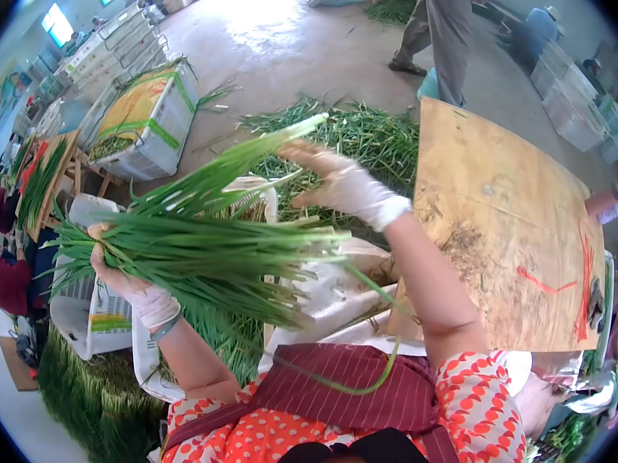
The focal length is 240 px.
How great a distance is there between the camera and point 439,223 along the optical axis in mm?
416

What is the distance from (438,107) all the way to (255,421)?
73.8cm

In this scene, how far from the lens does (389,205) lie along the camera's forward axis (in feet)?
0.823

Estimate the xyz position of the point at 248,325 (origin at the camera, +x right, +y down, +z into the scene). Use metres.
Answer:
(-0.171, 0.263, 0.614)

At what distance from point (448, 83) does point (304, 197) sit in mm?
1050

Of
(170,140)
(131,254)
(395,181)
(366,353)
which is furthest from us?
(170,140)

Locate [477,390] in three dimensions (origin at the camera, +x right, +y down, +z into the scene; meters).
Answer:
(0.161, 0.152, 0.143)

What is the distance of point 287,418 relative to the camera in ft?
0.612

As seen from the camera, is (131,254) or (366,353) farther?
(366,353)

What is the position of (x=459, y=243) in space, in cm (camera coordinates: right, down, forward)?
(29.8, 2.3, 40.0)

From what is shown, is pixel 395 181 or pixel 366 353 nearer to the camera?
pixel 366 353

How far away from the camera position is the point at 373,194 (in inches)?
9.96

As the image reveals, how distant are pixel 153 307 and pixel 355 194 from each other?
28.9 cm

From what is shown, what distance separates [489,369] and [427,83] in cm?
134.8

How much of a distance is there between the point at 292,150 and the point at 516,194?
0.547 meters

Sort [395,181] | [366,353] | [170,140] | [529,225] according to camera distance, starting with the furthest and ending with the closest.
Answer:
[170,140]
[395,181]
[529,225]
[366,353]

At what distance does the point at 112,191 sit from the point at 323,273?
4.477ft

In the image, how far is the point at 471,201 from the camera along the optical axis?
0.422 meters

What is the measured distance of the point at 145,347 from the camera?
544 mm

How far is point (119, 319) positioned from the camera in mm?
698

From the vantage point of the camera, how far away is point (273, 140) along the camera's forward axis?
0.673 ft

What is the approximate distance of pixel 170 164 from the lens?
99.9 cm

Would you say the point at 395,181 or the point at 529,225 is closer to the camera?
the point at 529,225
